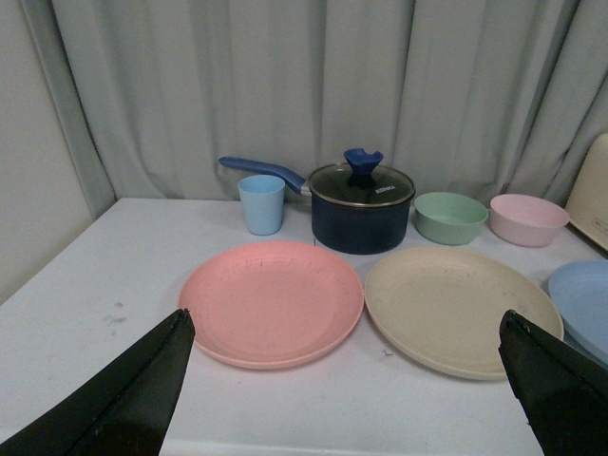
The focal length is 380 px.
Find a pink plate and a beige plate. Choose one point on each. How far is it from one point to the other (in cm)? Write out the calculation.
Pink plate: pixel (272, 299), depth: about 49.1 cm
Beige plate: pixel (461, 307), depth: about 47.6 cm
Difference in the image plane: about 24.0 cm
Depth difference = 49.1 - 47.6 = 1.5 cm
Distance = sqrt(difference in the image plane^2 + depth difference^2) = sqrt(24.0^2 + 1.5^2) = 24.0 cm
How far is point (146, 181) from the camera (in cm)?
72.1
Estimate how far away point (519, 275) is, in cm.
49.2
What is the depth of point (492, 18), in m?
0.54
